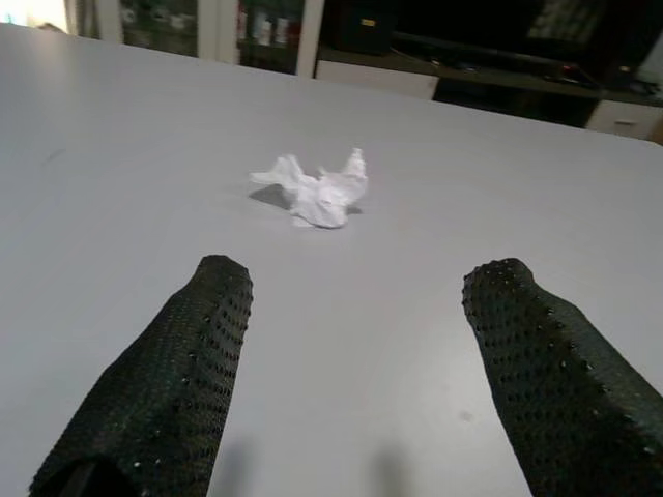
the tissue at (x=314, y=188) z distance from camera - 13 inches
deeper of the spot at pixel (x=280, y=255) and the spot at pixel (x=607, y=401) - The spot at pixel (x=280, y=255)
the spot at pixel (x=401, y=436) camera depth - 7 inches
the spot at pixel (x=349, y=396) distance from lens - 8 inches
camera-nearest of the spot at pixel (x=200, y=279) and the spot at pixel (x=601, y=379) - The spot at pixel (x=601, y=379)
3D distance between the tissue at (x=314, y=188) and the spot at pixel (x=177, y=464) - 11 inches
